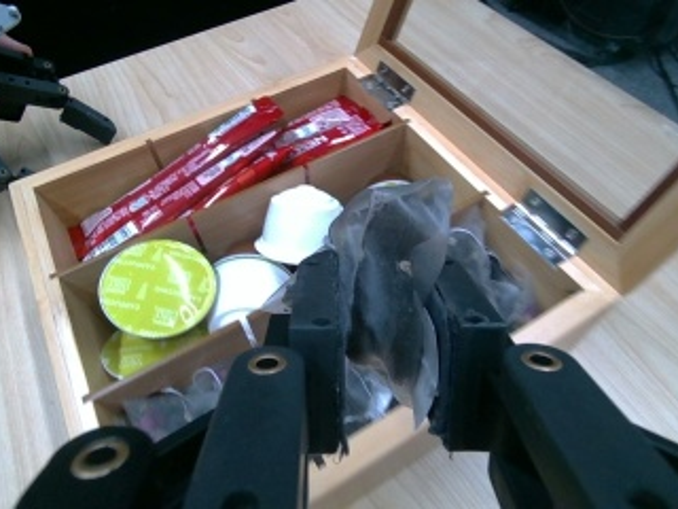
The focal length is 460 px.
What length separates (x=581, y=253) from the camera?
0.710 ft

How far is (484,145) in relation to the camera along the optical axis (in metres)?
0.25

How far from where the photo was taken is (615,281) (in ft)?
0.68

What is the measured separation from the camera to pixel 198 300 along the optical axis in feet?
0.73

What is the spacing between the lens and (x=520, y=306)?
0.23 meters

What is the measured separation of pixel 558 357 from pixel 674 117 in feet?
5.31

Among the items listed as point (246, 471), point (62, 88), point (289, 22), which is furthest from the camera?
point (289, 22)

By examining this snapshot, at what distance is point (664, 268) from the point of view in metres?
0.30

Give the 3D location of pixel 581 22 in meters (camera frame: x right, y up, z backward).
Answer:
(0.762, 0.730, -1.441)

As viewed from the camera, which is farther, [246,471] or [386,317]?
[386,317]

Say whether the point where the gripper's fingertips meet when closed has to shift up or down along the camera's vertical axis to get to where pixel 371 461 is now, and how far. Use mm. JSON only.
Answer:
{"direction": "down", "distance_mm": 69}

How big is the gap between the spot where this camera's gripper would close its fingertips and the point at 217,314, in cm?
13.2

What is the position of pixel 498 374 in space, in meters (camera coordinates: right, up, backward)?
(0.027, -0.020, -0.076)

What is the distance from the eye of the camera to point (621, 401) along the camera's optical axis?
250 millimetres

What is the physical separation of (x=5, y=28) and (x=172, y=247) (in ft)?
0.68

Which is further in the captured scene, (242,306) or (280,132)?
(280,132)

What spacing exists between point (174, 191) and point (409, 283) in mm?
210

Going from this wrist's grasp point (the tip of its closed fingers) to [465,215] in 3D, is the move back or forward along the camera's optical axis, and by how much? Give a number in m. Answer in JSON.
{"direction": "forward", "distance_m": 0.122}

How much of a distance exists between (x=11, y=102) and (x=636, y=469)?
16.38 inches

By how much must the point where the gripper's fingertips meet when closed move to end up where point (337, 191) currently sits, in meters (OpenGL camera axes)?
(-0.009, 0.044, -0.167)

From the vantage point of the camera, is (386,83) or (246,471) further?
(386,83)

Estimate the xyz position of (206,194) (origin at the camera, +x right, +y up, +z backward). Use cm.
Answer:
(-7.6, 3.5, -26.4)

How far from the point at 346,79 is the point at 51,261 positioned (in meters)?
0.21

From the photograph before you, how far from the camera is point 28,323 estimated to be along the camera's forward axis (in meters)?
0.29

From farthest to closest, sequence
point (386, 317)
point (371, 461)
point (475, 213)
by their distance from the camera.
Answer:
1. point (475, 213)
2. point (371, 461)
3. point (386, 317)

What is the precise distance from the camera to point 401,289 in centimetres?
9.2

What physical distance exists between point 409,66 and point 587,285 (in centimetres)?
16.6
